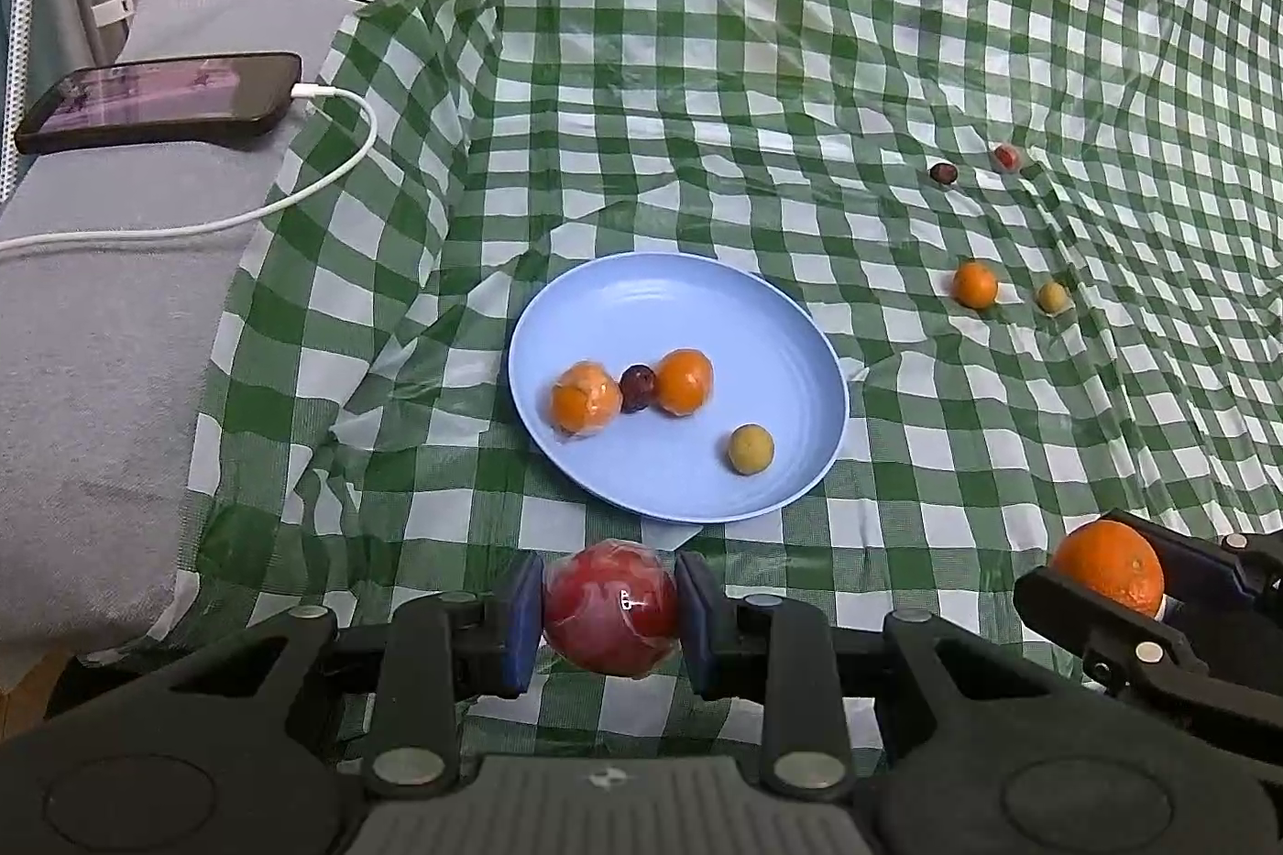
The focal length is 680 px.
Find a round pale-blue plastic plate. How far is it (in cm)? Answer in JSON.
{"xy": [680, 305], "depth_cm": 44.8}
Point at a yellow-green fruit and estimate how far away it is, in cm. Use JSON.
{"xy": [751, 449], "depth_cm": 36.7}
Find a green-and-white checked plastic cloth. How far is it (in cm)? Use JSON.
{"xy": [817, 21], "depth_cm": 59.5}
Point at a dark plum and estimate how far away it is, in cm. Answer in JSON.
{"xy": [636, 388], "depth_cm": 37.9}
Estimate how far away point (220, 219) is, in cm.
26.0
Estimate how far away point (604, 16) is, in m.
0.595
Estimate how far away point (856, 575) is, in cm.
35.0
